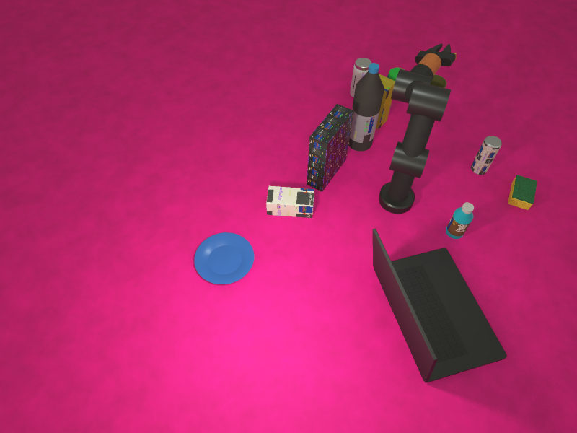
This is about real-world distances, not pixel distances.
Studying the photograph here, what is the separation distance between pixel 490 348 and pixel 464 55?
1252 millimetres

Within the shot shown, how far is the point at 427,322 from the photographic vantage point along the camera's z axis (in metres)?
1.18

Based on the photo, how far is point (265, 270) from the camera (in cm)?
128.3

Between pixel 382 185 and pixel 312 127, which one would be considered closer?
pixel 382 185

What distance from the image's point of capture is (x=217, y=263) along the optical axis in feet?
4.23

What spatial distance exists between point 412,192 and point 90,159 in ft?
3.47

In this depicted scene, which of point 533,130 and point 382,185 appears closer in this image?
point 382,185

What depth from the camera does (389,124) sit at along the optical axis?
1629 mm

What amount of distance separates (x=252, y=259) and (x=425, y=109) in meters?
0.61

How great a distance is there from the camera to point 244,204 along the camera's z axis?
1416 millimetres

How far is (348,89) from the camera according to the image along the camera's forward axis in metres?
1.74

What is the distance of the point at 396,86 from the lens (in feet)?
3.99

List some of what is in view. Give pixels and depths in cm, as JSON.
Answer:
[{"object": "bottle", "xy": [366, 109], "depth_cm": 140.0}, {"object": "box", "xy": [329, 146], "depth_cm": 129.4}, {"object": "sponge", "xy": [522, 192], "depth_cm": 140.5}]

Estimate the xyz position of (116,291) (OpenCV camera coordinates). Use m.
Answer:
(-0.470, 0.204, 1.241)

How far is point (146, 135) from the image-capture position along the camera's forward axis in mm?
1586

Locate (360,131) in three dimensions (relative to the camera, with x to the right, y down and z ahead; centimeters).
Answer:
(23.4, -27.6, 148.0)

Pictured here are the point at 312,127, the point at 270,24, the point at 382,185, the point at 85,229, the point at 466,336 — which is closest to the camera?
the point at 466,336

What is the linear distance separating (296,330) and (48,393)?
61.4 centimetres
